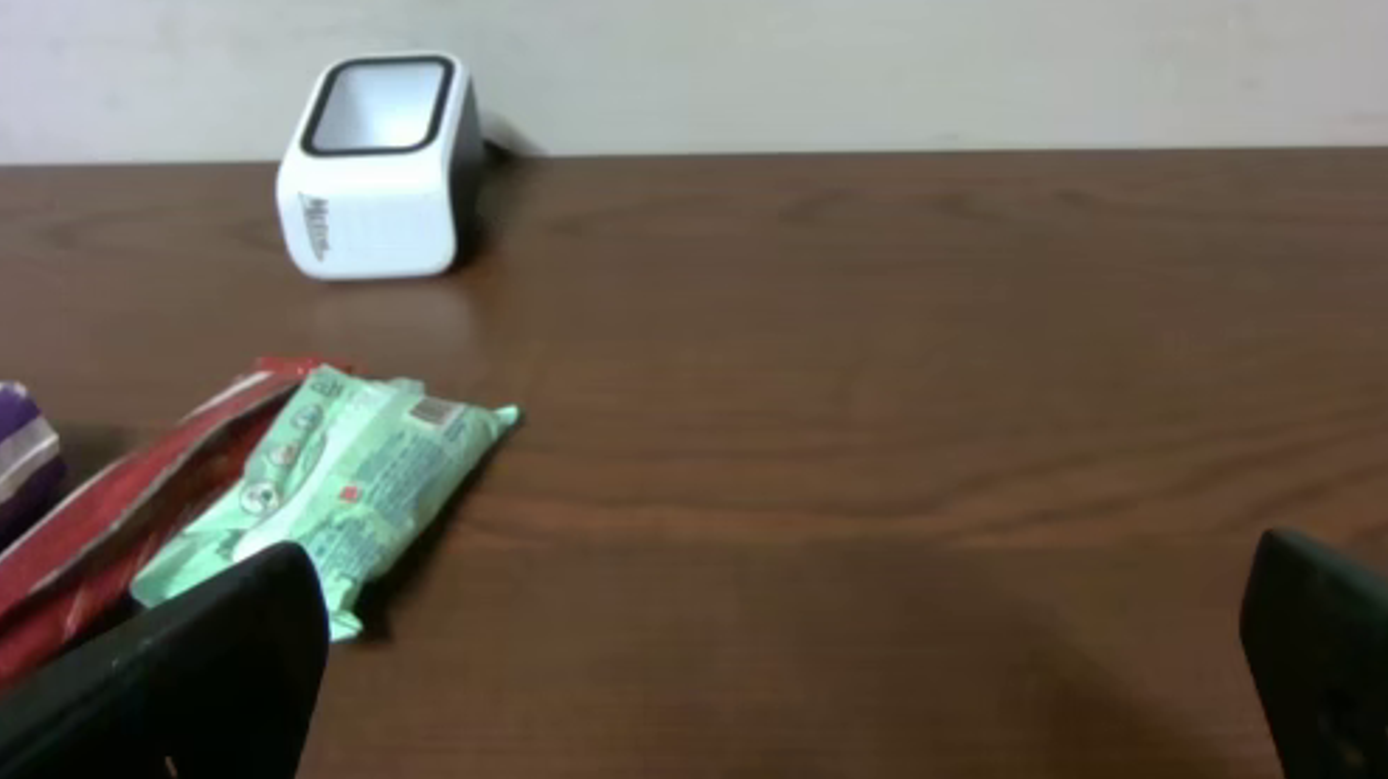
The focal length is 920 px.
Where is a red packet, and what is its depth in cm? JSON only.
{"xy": [51, 586], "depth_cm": 27.2}
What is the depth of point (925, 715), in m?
0.26
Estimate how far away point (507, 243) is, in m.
0.51
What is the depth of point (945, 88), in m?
0.58
